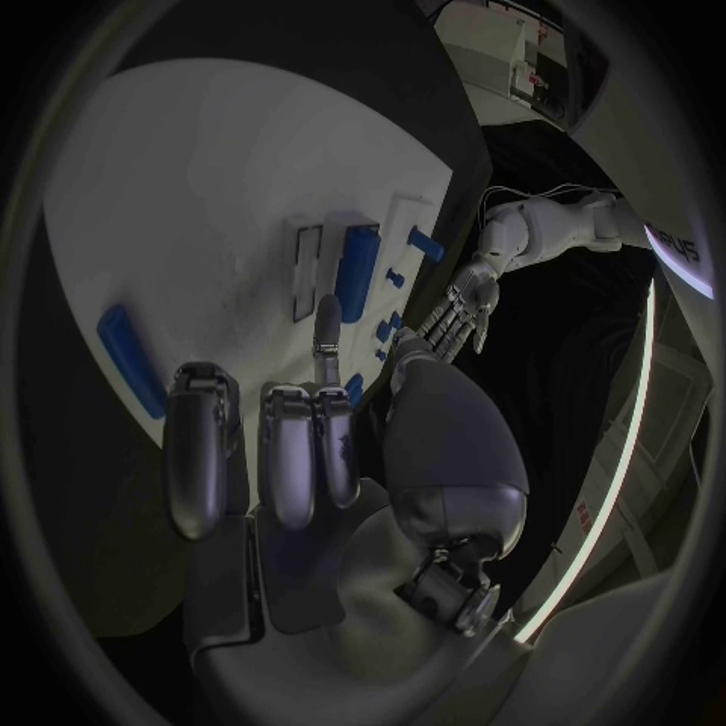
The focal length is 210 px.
I'd like the distance from the camera to point <226, 197>. Tell me briefly. Answer: 6.9 centimetres.
Point <204, 324> — depth? Tell me briefly. Answer: About 9.2 centimetres from the camera.
What is the distance between the camera and point <342, 253>? Tell me briefly. Answer: Approximately 13.7 centimetres.
Does the camera see point <456, 153> from a shorter distance than point <292, 280>? Answer: No
checking depth order, point <377, 371> or point <339, 245> nearer the camera? Answer in a sentence. Answer: It's point <339, 245>.
How far do you reckon point <339, 245> is from point <342, 253>? Tell me briefly. Answer: Somewhere around 0.6 centimetres.
Estimate the true distance between point <377, 371> and point <456, 153>. Answer in a sentence. Answer: That's roughly 37.0 centimetres.
